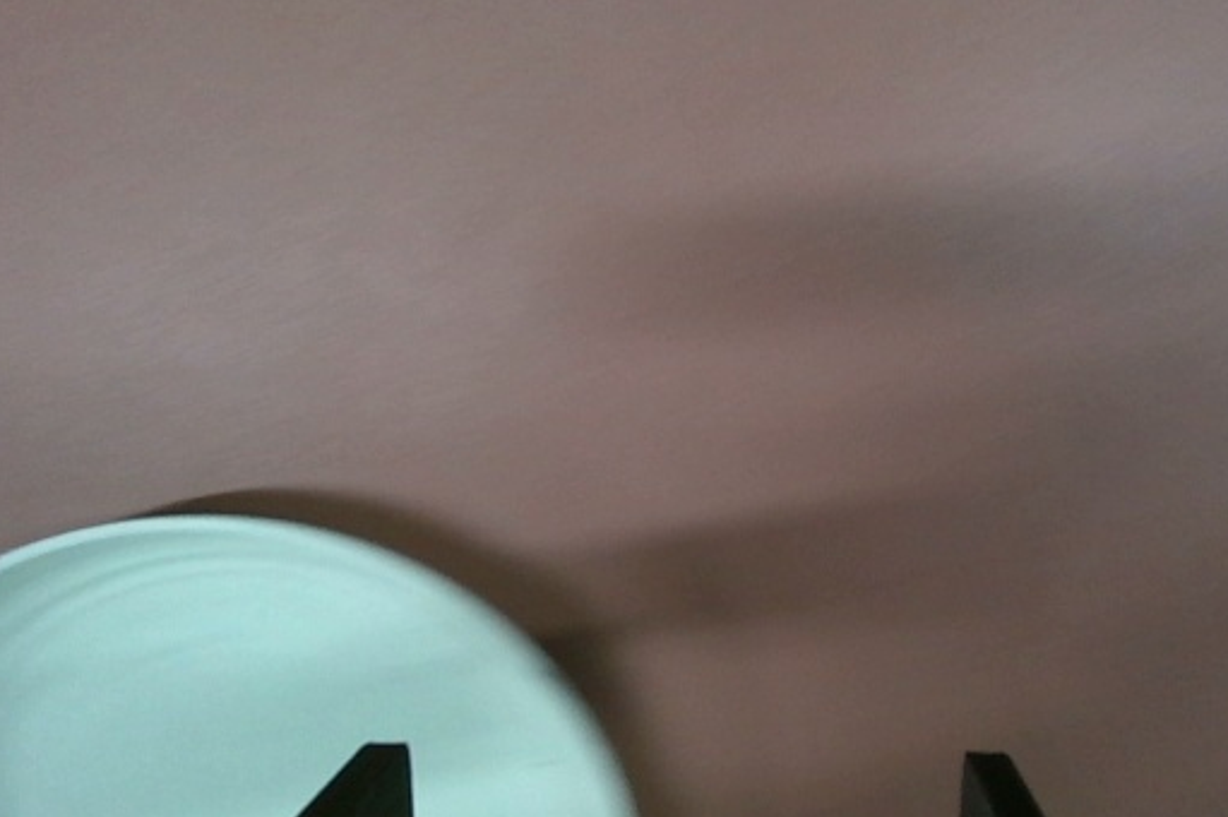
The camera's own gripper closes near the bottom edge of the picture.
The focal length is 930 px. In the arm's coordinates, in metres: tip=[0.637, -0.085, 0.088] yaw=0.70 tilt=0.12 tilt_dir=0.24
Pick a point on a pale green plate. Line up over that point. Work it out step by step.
Pale green plate: at (181, 671)
Spot straight below the gripper: (673, 634)
Offset right in the picture ~ -0.125 m
Offset up in the picture ~ -0.002 m
Picture right, in the arm's axes = (cos(yaw), sin(yaw)) = (cos(0.70), sin(0.70)) = (0.765, 0.644)
Picture up, in the arm's axes = (-sin(yaw), cos(yaw)) = (-0.644, 0.765)
Move = offset right * picture right + offset up * picture up = -0.125 * (0.765, 0.644) + (-0.002) * (-0.644, 0.765) = (-0.094, -0.082) m
Goal = tip + move = (0.637, -0.085) + (-0.094, -0.082) = (0.543, -0.167) m
Distance to move = sqrt((-0.094)**2 + (-0.082)**2) = 0.125 m
Lined up already (within 0.02 m)? 0.125 >= 0.02, so no
